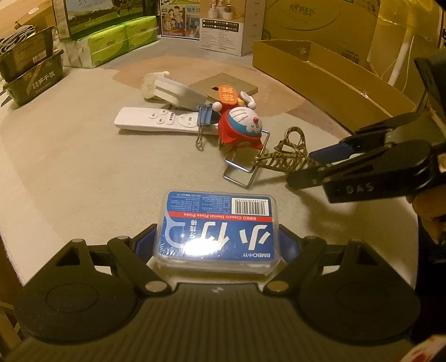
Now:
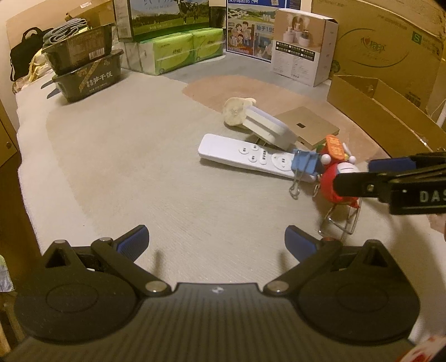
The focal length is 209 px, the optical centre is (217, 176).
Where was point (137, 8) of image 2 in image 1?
[72, 9]
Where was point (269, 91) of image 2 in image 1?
[192, 65]
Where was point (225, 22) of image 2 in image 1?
[159, 9]
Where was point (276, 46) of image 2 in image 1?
[203, 23]
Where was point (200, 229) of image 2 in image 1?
[113, 186]
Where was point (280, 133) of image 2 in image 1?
[182, 94]
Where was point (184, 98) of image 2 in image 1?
[113, 83]
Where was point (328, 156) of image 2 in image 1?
[218, 103]
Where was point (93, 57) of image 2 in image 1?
[37, 60]
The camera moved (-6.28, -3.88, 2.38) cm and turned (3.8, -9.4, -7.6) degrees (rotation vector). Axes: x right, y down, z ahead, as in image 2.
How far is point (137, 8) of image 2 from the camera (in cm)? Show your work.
In image 1: (72, 9)
Lens distortion: too large to triangulate
Depth by eye ≈ 36.5 cm
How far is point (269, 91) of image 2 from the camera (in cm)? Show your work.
In image 1: (192, 65)
Lens distortion: too large to triangulate
Depth by eye ≈ 40.3 cm
